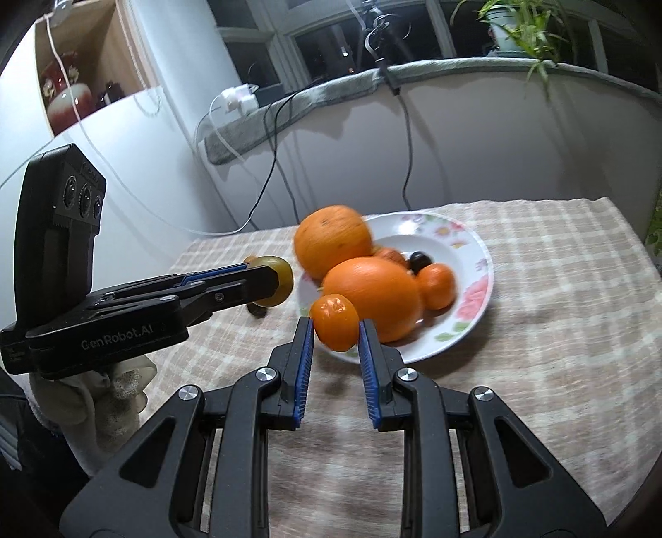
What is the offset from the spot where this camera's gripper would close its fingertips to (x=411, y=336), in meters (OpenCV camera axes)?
(0.058, 0.020, 0.054)

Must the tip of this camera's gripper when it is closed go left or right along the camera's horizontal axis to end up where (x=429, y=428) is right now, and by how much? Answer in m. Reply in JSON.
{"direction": "right", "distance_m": 0.024}

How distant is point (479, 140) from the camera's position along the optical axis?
36.0cm

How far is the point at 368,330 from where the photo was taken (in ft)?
0.357

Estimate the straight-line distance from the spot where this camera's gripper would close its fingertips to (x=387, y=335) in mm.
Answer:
55

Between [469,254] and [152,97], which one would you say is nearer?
[469,254]

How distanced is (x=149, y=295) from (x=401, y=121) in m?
0.440

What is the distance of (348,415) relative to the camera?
161 mm

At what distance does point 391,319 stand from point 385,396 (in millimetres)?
94

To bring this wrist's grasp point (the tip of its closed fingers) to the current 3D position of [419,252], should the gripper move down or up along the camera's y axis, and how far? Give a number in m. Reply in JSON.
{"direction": "up", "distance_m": 0.046}

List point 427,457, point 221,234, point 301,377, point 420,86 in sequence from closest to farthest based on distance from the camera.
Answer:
point 427,457
point 301,377
point 420,86
point 221,234

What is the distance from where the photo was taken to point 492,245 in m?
0.237

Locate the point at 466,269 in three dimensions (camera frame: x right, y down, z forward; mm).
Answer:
(117, 6, 202)

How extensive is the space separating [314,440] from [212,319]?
21.2cm

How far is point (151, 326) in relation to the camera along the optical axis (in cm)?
7.2

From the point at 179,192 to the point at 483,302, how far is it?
61.4cm

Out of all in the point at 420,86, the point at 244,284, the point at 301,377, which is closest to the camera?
the point at 301,377

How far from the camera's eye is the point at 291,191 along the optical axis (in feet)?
1.827

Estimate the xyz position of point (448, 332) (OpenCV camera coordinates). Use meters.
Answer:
(0.082, 0.050, 0.163)

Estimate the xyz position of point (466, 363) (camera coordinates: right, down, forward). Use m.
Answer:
(0.101, 0.077, 0.162)

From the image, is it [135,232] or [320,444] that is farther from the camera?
[135,232]

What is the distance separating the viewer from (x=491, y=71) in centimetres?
26.2

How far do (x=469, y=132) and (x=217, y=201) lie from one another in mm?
612

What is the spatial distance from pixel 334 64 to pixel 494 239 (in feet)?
3.814

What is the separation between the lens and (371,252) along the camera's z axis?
23.0 cm

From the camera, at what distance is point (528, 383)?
0.415 ft

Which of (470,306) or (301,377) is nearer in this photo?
(301,377)
